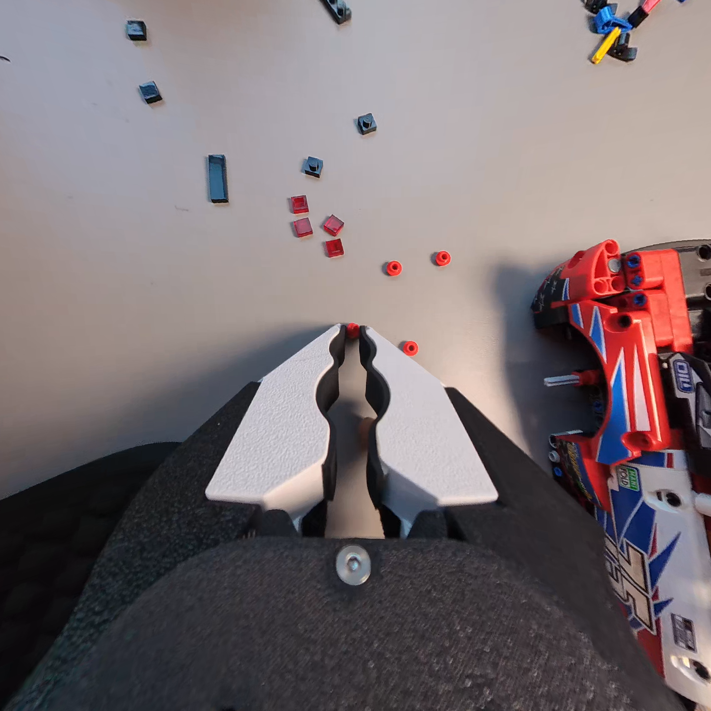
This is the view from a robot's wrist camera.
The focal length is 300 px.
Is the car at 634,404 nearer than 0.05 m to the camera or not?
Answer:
no
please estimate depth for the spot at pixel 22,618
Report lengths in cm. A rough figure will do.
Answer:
12 cm
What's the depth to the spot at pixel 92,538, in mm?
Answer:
122 mm
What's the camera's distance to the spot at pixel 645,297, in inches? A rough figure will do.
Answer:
5 in
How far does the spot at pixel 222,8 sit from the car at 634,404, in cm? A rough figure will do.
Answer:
28 cm
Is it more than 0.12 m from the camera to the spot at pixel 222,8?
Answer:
yes
